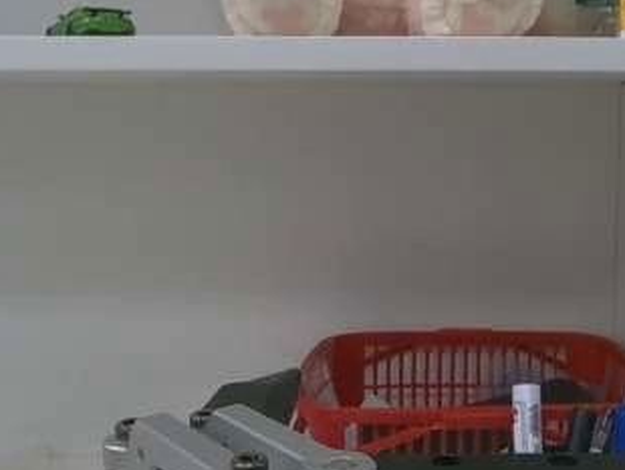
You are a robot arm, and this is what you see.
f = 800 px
The photo places the surface at (x=154, y=380) at a depth of 29 inches.
As far as I can tell, the tiny green car at (x=93, y=23) is 20 inches from the camera.
The surface at (x=39, y=101) lies at roughly 28 inches from the camera.
Looking through the camera, the surface at (x=115, y=396) is about 29 inches away.
In this image, the depth of the surface at (x=287, y=261) is roughly 28 inches.
